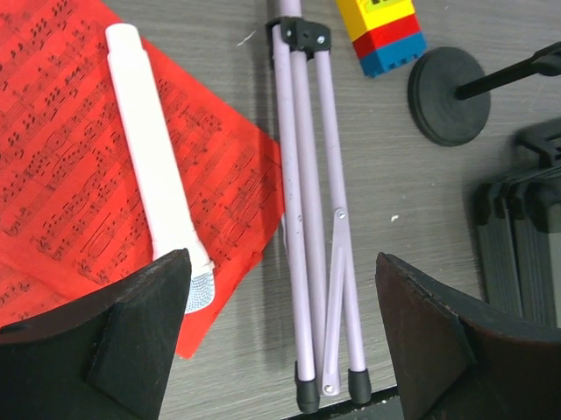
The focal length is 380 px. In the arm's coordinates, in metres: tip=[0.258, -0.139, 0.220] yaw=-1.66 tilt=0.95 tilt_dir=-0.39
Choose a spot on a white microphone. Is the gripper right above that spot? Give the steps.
White microphone: pixel (134, 85)
Spot straight below the gripper: (196, 236)
Gap right in the picture ≈ -0.054 m
Gap up in the picture ≈ 0.120 m
Picture right, in the arm's axes = (cos(yaw), sin(yaw)) = (cos(-1.66), sin(-1.66)) = (-0.089, -0.996)
Picture up, in the arm's axes = (-sin(yaw), cos(yaw)) = (0.996, -0.089)
Move = gap right × picture right + gap up × picture up = -0.054 × (-0.089, -0.996) + 0.120 × (0.996, -0.089) = (0.124, 0.043) m
Goal = tip + move = (0.258, -0.139) + (0.124, 0.043) = (0.382, -0.096) m
Distance to move = √(0.124² + 0.043²) = 0.131 m
Lined up (within 0.02 m)? 0.131 ≥ 0.02, so no
